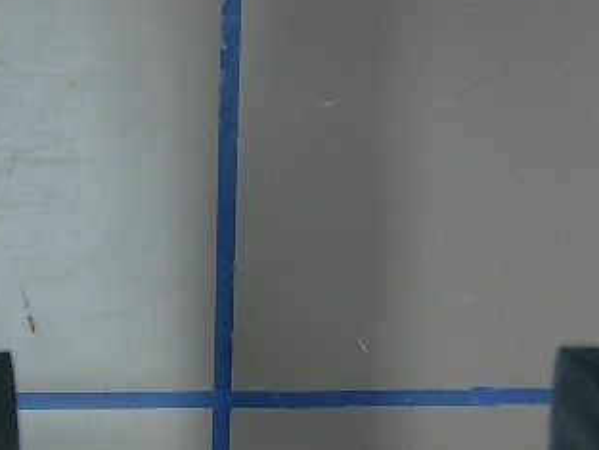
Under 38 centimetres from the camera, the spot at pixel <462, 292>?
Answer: no
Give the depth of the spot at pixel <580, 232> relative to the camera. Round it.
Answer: It's 49 centimetres away.
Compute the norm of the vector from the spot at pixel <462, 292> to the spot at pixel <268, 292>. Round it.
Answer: About 10 centimetres, straight-line.
